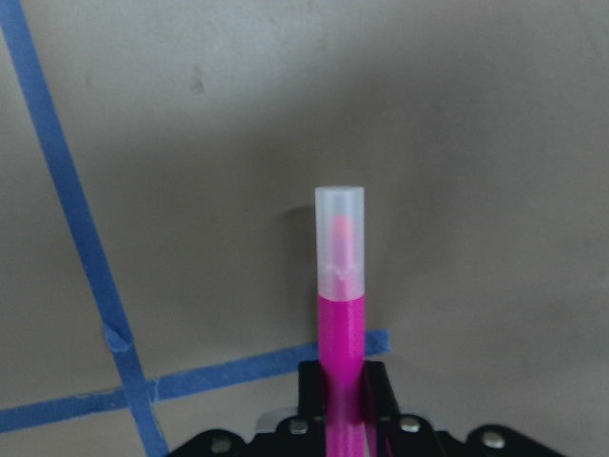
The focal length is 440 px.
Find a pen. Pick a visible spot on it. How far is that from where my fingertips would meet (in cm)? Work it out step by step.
Where the fingertips would meet: at (341, 388), depth: about 16.0 cm
Pen: at (339, 205), depth: about 14.1 cm
Forward = object depth - fingertip depth = 14.1 - 16.0 = -1.9 cm
Right of the fingertips: about -0.2 cm
Down from the fingertips: about -6.5 cm
Total distance = sqrt(forward^2 + right^2 + down^2) = sqrt((-1.9)^2 + (-0.2)^2 + (-6.5)^2) = 6.8 cm
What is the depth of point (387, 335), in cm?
16.9
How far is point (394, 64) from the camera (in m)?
0.154
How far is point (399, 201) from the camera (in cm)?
16.1
